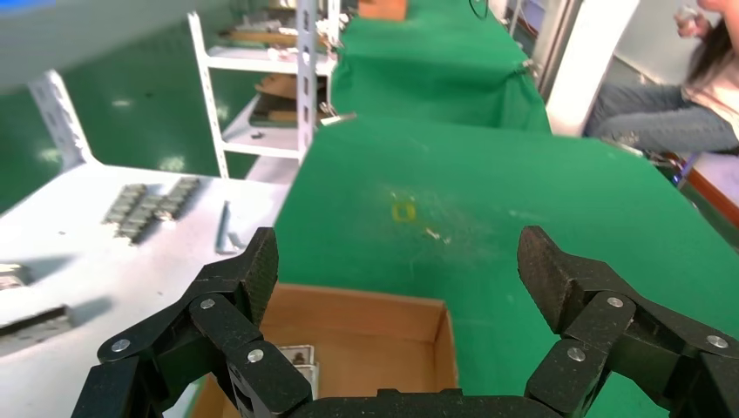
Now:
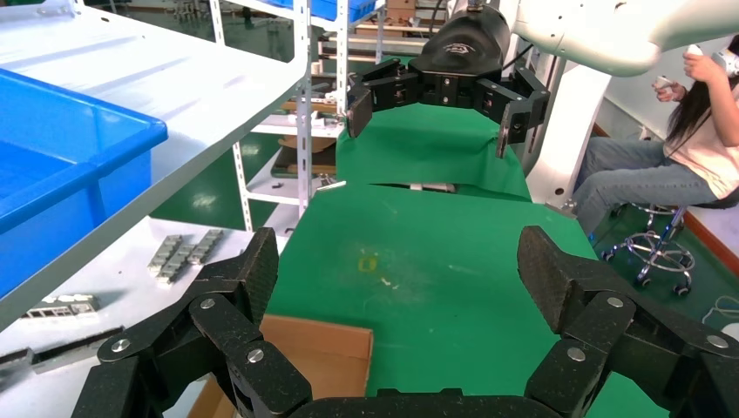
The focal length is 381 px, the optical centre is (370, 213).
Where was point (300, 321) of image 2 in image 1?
[335, 293]
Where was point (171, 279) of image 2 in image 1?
[134, 241]
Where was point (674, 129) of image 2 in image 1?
[696, 67]
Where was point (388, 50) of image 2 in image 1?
out of view
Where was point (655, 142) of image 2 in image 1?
[669, 86]
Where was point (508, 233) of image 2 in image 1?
[569, 172]
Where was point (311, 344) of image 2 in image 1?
[350, 325]
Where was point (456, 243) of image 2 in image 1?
[510, 184]
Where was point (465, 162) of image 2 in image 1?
[480, 101]
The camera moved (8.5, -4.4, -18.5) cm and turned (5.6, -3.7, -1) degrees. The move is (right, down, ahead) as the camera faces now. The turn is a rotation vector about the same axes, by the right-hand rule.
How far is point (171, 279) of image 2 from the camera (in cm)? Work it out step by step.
Same point in image 1: (134, 241)
Lens distortion: small
With the camera's turn undone = (134, 241) rotated by (-5.6, 3.7, 1) degrees = (164, 273)
Shift in x = 164 - 171 = -7 px, too small to triangulate
Estimated depth: about 79.9 cm
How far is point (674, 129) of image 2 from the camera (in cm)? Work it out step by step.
Same point in image 1: (696, 67)
Lens distortion: small
With the camera's turn undone = (696, 67) rotated by (-5.6, 3.7, 1) degrees = (732, 107)
Shift in x = 732 - 674 = 58 px
Pixels from centre = 732 - 370 = 362 px
Depth = (focal length * move right - pixels from centre * move ahead) / shift = (381 * 8.5 - 362 * (-18.5)) / 58 = (3238.5 - (-6697)) / 58 = 9935.5 / 58 = 171.3 cm
